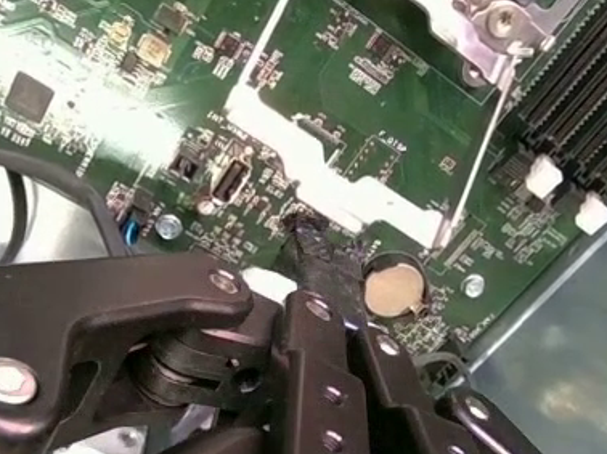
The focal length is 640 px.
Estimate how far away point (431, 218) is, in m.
0.150
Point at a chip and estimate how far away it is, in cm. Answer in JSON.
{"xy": [31, 97], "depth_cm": 17.6}
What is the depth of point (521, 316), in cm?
21.1
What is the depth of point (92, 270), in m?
0.099
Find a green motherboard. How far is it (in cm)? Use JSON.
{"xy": [92, 52], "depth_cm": 17.0}
